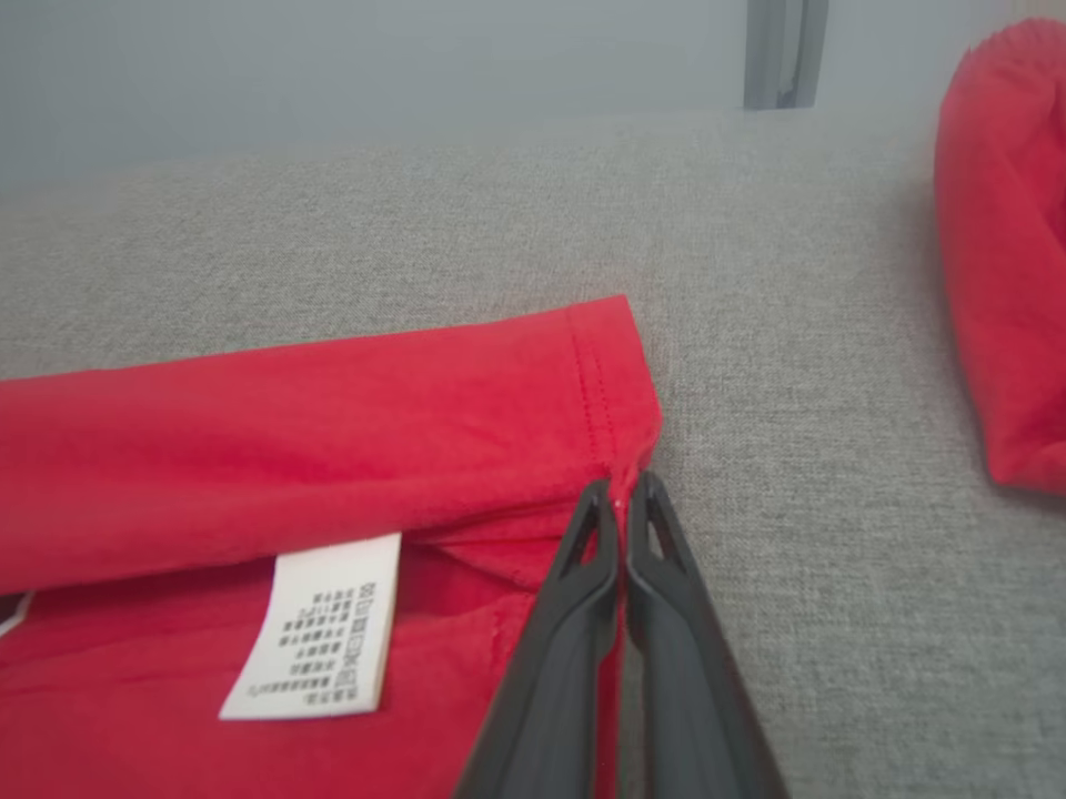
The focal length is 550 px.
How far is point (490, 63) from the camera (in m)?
0.51
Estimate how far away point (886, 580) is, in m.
0.12
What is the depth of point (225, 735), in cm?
9.6
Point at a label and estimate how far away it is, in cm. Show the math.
Pixel: (314, 626)
Endpoints: (298, 718), (325, 546)
Size in the image = √((325 - 298)² + (718 - 546)²) = 174 px
Real size ≈ 3.3 cm
Distance from the camera = focal length · real size / size in the image = 550 · 3.3 / 174 = 10.4 cm
